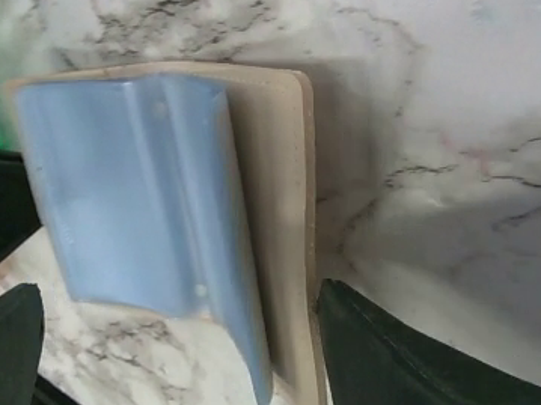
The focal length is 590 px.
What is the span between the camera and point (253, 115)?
0.514 feet

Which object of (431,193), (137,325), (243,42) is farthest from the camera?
(137,325)

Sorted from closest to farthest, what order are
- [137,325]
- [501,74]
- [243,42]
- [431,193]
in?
1. [501,74]
2. [431,193]
3. [243,42]
4. [137,325]

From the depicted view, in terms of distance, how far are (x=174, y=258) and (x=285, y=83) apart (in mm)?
71

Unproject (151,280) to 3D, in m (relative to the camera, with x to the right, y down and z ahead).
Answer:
(-0.040, 0.026, 0.195)

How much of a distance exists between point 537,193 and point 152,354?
220 millimetres

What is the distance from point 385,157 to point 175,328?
154 mm

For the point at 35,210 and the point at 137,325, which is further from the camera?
the point at 137,325

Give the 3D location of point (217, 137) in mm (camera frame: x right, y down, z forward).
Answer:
(-14, -17, 160)

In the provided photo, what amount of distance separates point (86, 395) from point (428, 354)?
0.371 meters

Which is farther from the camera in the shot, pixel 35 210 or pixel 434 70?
pixel 35 210

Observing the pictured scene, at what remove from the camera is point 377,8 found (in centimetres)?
13.5

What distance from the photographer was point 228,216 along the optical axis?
16.7 cm

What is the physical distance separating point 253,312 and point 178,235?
0.109ft

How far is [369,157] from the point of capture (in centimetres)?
15.1

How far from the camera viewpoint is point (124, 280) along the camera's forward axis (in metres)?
0.200

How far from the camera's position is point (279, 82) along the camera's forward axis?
146 millimetres

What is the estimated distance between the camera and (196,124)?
16.3 centimetres

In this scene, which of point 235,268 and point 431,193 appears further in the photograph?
point 235,268

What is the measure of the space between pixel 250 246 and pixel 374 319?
0.222 ft

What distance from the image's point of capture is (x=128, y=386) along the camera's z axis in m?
0.342

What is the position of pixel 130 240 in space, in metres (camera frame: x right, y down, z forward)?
(-0.046, 0.012, 0.190)

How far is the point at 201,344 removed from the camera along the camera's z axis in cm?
25.6
